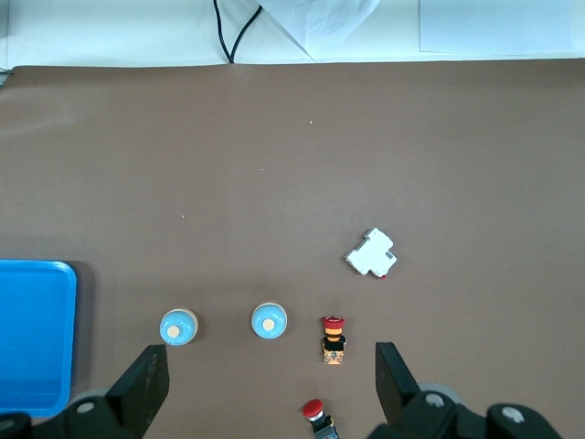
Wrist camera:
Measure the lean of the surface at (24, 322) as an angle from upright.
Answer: 90°
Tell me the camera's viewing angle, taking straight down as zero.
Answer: 3°
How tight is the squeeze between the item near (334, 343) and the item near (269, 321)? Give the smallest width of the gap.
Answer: 65 millimetres
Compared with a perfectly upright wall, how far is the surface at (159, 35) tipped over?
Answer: 90°
